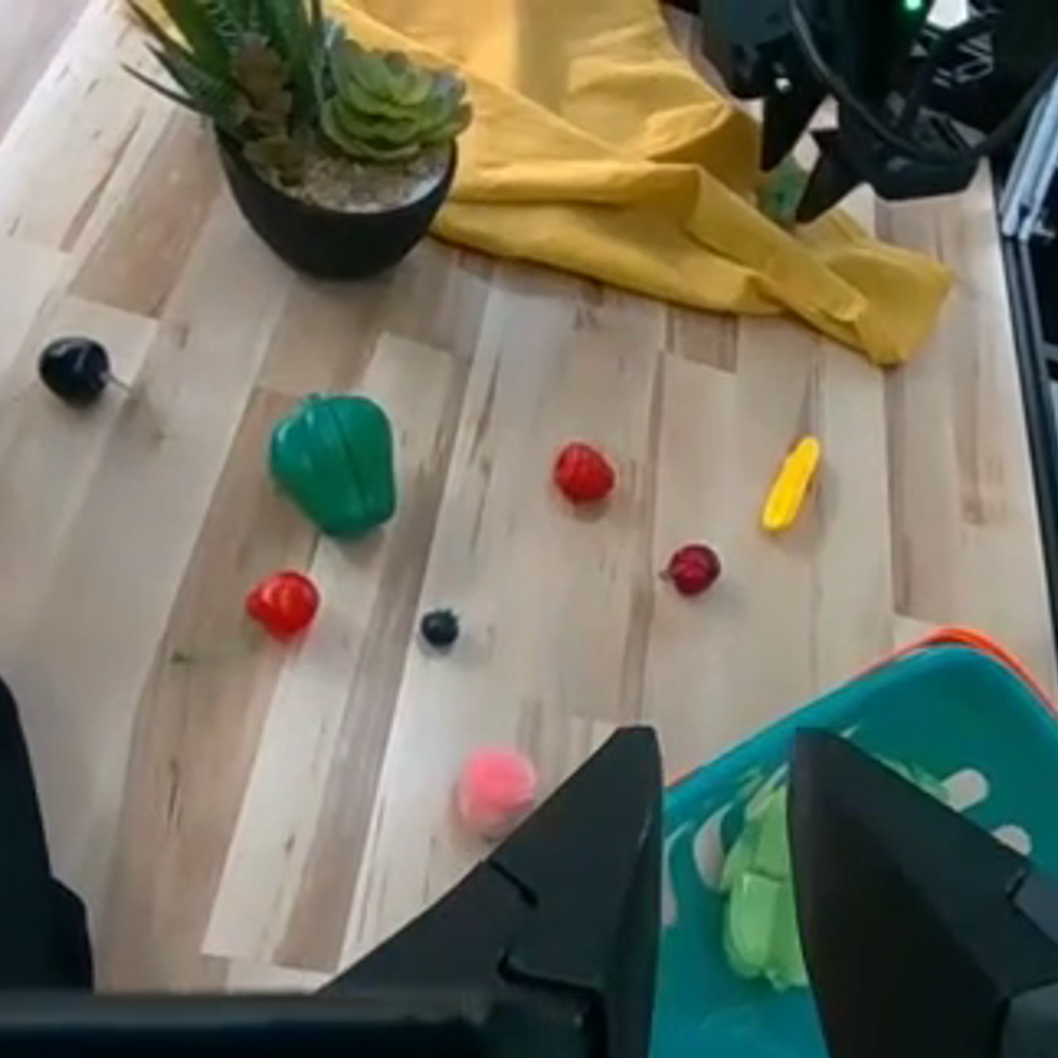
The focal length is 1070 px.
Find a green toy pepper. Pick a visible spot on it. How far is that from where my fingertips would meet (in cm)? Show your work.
Where the fingertips would meet: pixel (744, 784), depth ≈ 11.0 cm
Green toy pepper: pixel (329, 447), depth ≈ 40.2 cm
Forward = object depth - fingertip depth = 40.2 - 11.0 = 29.2 cm
Right of the fingertips ≈ -13.0 cm
Down from the fingertips ≈ -7.7 cm
Straight-line distance = √(forward² + right² + down²) = √(29.2² + (-13.0)² + (-7.7)²) = 32.9 cm
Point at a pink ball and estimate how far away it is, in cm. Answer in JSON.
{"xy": [496, 784], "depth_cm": 38.2}
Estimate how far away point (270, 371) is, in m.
0.46
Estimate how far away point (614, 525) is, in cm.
48.3
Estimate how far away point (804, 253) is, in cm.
57.7
